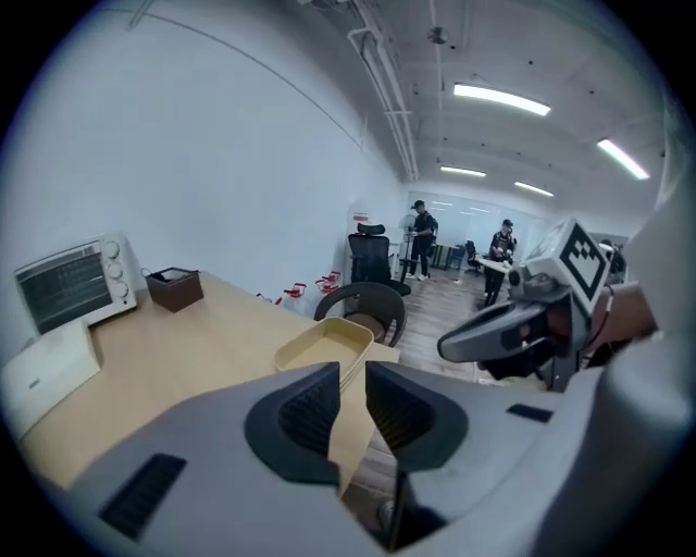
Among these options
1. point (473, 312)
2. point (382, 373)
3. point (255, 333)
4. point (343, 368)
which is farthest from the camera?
point (473, 312)

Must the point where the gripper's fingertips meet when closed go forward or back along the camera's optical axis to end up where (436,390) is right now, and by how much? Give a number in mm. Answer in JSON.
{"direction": "back", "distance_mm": 50}

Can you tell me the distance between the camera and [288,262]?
50.44 inches

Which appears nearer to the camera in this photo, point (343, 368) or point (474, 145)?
point (343, 368)

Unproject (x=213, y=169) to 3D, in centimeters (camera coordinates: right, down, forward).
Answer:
(-71.6, -57.5, 61.5)

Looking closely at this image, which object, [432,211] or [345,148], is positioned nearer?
[345,148]

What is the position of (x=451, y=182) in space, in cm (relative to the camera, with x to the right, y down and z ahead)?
(294.5, -282.1, 394.6)

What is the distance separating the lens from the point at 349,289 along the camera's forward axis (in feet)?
3.422

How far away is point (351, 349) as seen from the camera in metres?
0.325

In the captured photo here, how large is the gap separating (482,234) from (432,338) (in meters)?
4.142

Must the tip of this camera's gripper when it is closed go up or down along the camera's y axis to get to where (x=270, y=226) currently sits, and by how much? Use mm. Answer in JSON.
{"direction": "up", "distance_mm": 418}

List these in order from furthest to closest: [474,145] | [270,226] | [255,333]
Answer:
[474,145]
[270,226]
[255,333]

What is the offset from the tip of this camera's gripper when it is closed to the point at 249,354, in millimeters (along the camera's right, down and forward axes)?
(-219, 104, 184)

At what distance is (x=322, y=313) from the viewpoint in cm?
100.3

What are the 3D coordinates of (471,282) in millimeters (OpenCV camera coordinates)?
(2864, 83, 3396)

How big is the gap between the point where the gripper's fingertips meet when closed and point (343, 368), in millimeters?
210

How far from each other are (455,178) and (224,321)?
225.20 inches

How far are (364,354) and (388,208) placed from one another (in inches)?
151.88

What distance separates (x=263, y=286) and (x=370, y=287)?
74.8cm

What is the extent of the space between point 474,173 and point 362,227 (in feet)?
12.838

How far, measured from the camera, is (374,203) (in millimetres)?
2790

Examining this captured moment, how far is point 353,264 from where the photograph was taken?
1.550m

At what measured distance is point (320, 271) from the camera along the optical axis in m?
1.700

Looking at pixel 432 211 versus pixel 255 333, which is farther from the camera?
pixel 432 211

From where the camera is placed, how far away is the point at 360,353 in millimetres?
316

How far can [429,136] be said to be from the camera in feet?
10.803

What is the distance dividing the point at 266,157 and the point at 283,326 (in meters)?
1.119
